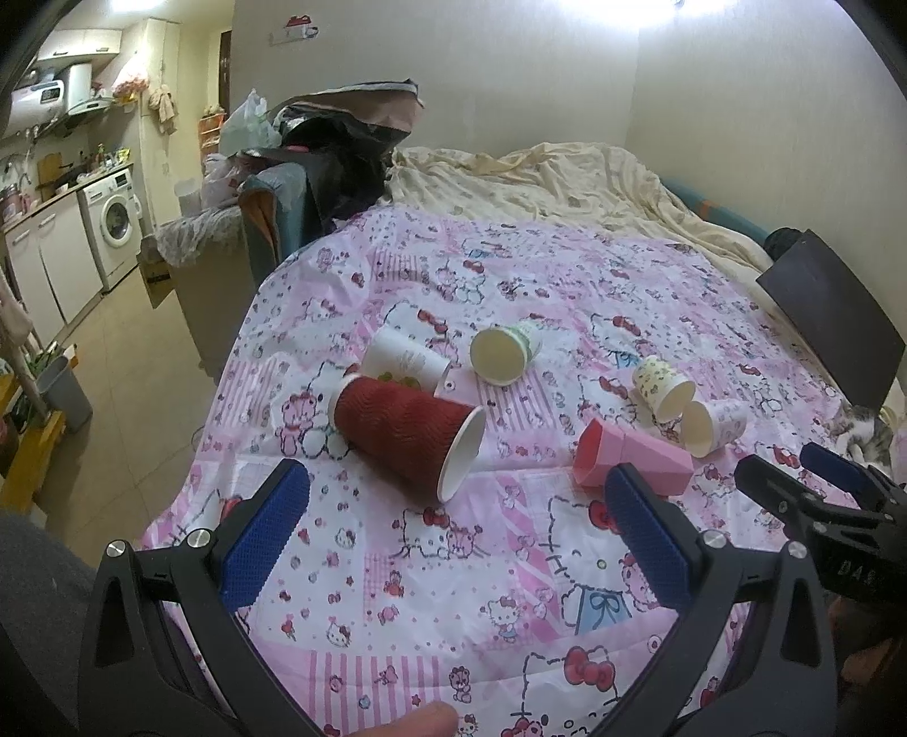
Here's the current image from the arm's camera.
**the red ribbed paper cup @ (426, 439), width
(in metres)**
0.070 meters.

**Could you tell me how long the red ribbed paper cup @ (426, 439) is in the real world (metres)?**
0.141 meters.

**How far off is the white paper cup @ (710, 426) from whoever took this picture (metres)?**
0.314 meters.

